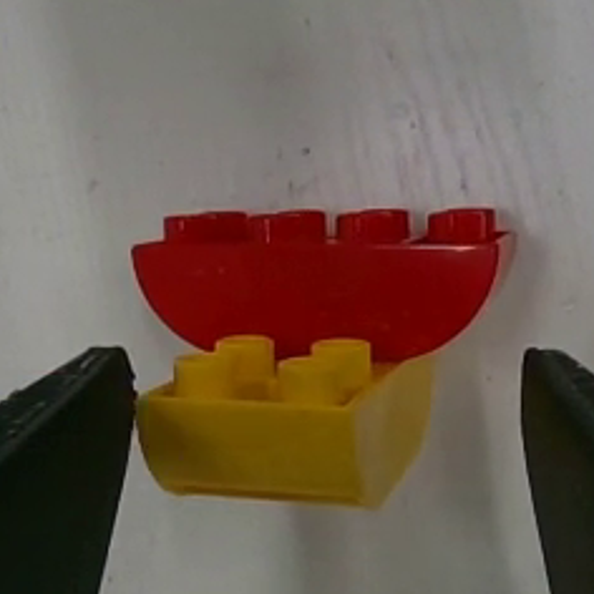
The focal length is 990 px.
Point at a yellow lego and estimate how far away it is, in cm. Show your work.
Pixel: (325, 426)
Endpoints: (277, 500), (288, 362)
Size in pixels = sqrt((288 - 277)**2 + (500 - 362)**2) = 138 px
True size ~ 1.9 cm
Depth = focal length * true size / size in pixels = 990 * 1.9 / 138 = 13.6 cm
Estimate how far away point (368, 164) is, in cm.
19.0
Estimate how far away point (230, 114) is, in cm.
19.6
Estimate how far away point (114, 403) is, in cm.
14.5
